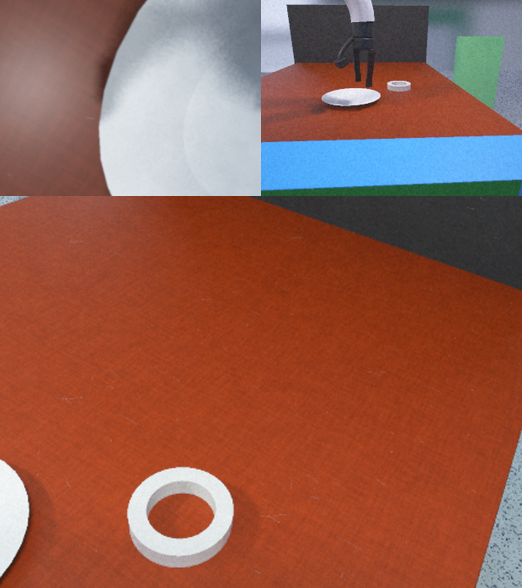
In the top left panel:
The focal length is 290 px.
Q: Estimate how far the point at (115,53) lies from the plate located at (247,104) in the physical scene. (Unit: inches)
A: 3.2in
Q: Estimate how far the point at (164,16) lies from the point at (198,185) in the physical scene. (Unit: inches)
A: 4.3in
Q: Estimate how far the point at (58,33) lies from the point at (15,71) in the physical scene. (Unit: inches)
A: 1.3in
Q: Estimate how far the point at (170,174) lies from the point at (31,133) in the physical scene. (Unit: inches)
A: 3.5in
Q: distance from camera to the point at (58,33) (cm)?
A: Its depth is about 15.5cm.
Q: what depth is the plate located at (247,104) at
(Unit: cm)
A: Around 17.0cm.
